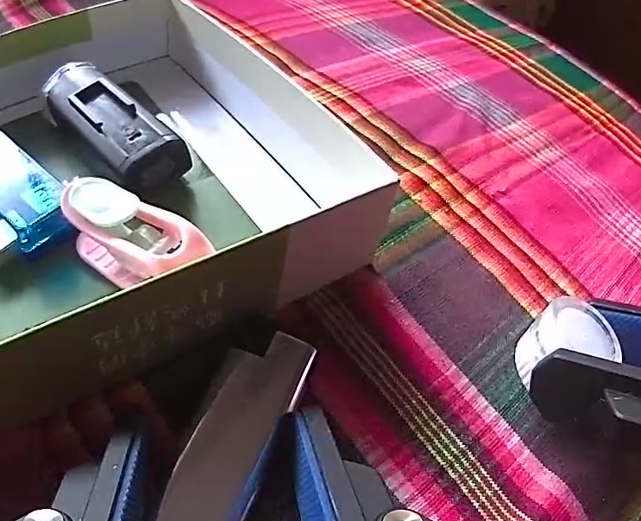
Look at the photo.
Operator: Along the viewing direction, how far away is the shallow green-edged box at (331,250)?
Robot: 14.4 cm
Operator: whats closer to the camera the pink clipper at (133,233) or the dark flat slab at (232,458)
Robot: The dark flat slab
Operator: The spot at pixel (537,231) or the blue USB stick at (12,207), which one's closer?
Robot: The blue USB stick at (12,207)
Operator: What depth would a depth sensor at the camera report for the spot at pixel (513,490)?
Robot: 12.6 cm
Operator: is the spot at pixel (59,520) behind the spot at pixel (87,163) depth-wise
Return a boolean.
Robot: False
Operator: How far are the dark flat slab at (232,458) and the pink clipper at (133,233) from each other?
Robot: 6.6 cm
